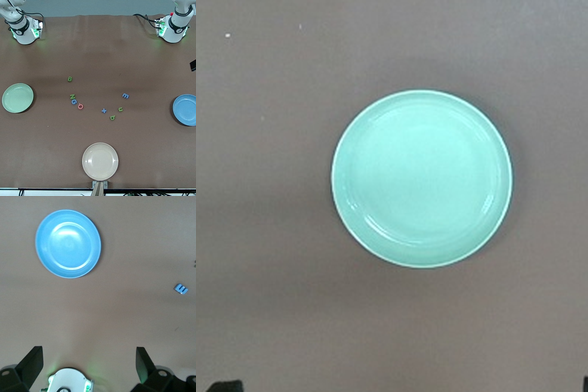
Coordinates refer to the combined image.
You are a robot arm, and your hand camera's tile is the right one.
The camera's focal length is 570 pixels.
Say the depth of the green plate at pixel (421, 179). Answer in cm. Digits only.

65.1

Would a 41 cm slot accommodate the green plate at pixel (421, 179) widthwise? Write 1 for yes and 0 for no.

1

